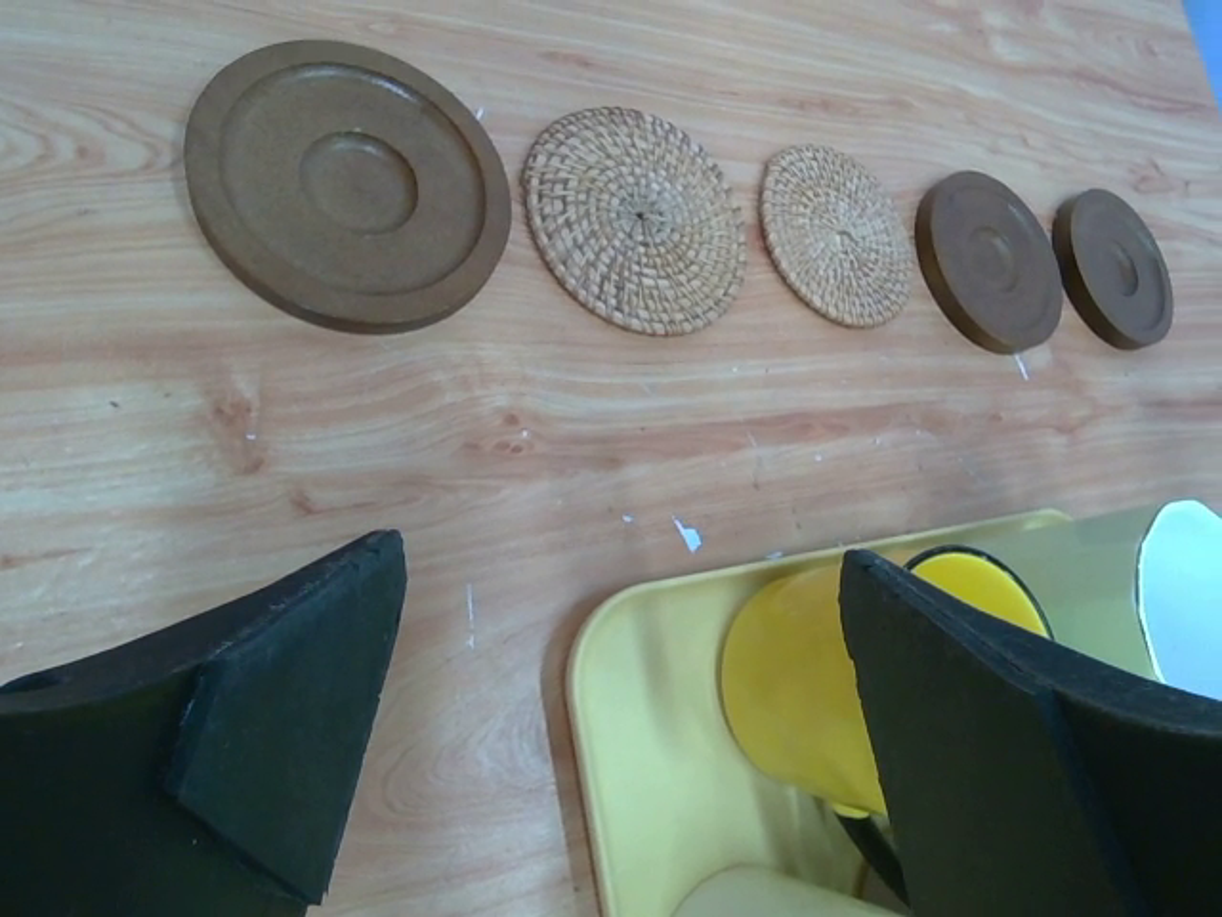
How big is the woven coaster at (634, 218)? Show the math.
Physical span ≈ 10.7 cm
Edge pixels: (580, 111), (690, 331)
Apparent span = √((690 - 580)² + (331 - 111)²) = 246 px
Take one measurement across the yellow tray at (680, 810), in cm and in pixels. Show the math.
Physical span ≈ 10.7 cm
Edge pixels: (699, 574), (739, 863)
Apparent span = √((739 - 699)² + (863 - 574)²) = 292 px
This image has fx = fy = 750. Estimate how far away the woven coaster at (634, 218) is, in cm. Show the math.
Distance = focal length · physical span / apparent span = 750 · 10.7 / 246 = 32.6 cm
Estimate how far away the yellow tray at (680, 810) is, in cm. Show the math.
Distance = focal length · physical span / apparent span = 750 · 10.7 / 292 = 27.5 cm
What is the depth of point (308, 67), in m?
0.262
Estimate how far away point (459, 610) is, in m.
0.252
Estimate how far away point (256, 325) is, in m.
0.244
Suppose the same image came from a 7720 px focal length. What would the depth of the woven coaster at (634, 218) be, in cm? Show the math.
Distance = focal length · physical span / apparent span = 7720 · 10.7 / 246 = 335.8 cm
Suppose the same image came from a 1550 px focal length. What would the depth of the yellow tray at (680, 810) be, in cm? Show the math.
Distance = focal length · physical span / apparent span = 1550 · 10.7 / 292 = 56.8 cm
